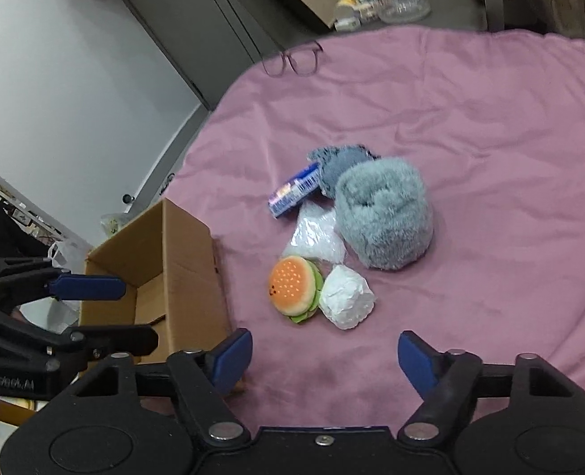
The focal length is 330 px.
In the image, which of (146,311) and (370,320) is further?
(146,311)

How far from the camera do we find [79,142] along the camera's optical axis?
1155 mm

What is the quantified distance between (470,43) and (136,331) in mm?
531

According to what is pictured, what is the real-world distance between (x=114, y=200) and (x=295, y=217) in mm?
1279

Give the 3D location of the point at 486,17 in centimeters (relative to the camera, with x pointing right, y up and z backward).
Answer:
(38.8, 47.2, -49.5)

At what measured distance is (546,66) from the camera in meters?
0.297

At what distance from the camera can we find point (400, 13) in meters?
0.564

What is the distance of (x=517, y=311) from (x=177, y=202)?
466 mm

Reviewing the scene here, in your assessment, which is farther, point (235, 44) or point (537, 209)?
point (235, 44)

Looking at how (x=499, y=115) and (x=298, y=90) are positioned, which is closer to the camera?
(x=499, y=115)

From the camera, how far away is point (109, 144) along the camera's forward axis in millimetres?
1282

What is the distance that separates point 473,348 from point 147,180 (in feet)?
5.009

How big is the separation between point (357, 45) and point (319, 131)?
0.686 ft

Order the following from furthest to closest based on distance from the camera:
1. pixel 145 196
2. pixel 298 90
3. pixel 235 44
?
1. pixel 145 196
2. pixel 235 44
3. pixel 298 90

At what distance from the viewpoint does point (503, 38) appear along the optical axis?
356mm

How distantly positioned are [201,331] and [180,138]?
4.929 ft

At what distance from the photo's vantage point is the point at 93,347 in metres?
0.140

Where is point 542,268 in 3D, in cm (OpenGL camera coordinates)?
(19.6, -2.3, -20.8)

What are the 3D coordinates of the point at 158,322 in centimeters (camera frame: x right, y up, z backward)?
(-17.0, -10.4, -38.5)

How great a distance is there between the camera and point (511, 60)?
33.1 cm

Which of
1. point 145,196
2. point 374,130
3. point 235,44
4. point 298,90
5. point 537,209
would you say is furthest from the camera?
point 145,196

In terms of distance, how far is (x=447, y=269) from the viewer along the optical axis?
0.827ft

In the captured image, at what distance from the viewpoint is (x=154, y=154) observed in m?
1.484
